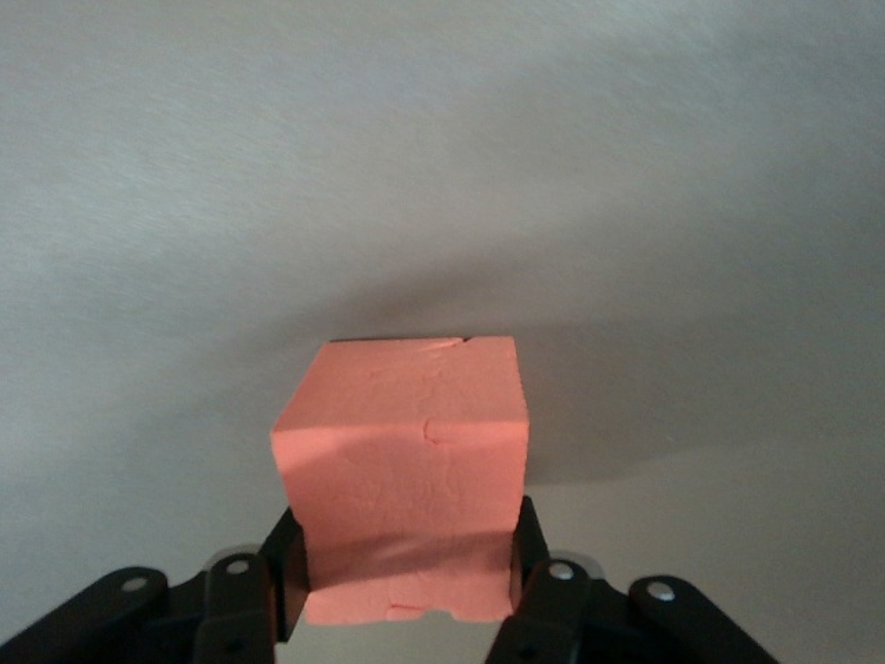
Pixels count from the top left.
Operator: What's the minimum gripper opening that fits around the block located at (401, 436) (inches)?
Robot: approximately 2.3 inches
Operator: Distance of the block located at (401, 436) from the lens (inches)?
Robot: approximately 5.0 inches
